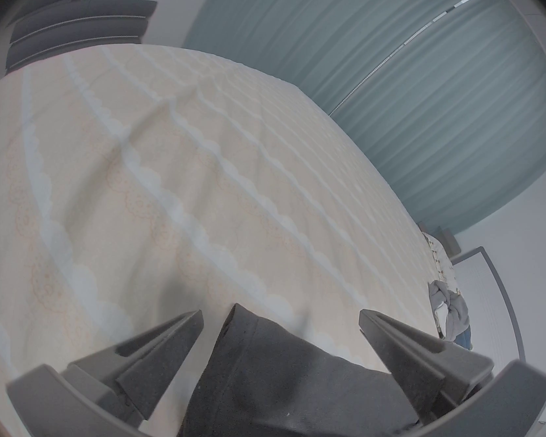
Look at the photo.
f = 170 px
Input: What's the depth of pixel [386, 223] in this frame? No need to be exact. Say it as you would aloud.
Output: forty-three centimetres
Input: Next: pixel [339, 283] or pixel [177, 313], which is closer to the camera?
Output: pixel [177, 313]
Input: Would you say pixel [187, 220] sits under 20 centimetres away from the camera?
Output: yes
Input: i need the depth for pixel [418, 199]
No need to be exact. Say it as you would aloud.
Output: one hundred twenty-eight centimetres
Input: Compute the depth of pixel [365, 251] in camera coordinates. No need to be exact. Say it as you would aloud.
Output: twenty-five centimetres
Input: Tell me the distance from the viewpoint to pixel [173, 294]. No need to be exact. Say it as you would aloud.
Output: nine centimetres
